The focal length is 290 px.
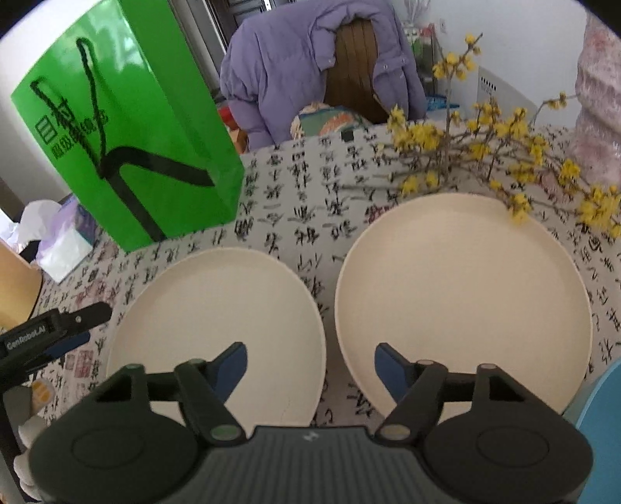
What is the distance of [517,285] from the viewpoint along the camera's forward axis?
194mm

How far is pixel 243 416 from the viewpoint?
0.637 ft

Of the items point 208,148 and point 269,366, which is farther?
point 208,148

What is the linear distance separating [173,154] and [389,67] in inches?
28.51

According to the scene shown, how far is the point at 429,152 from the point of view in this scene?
0.25 metres

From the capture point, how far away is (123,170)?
0.772 ft

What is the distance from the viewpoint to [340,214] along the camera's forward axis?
0.916 ft

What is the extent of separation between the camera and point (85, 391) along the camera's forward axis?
233 millimetres

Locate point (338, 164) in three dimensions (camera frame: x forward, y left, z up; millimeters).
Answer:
(326, -32, 139)

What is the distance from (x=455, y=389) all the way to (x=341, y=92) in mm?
895

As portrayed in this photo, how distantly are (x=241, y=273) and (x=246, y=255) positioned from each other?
0.02 m

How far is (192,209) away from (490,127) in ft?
1.06

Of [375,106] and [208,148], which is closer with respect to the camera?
[208,148]

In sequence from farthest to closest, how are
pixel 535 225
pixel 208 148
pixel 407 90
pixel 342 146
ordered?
1. pixel 407 90
2. pixel 342 146
3. pixel 208 148
4. pixel 535 225

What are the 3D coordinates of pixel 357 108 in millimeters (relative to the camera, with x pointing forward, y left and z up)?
(766, -140, 527)

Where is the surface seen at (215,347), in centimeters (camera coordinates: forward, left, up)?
(23.1, 8.2, -5.7)

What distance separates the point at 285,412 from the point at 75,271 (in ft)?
1.38

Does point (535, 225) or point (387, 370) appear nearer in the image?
point (387, 370)

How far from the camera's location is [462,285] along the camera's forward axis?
0.691 ft

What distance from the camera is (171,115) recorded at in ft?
0.65

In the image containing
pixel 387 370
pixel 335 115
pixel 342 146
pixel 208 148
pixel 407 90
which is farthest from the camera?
pixel 407 90

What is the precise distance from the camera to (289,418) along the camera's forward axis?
0.18m

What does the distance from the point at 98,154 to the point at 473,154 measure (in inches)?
15.01
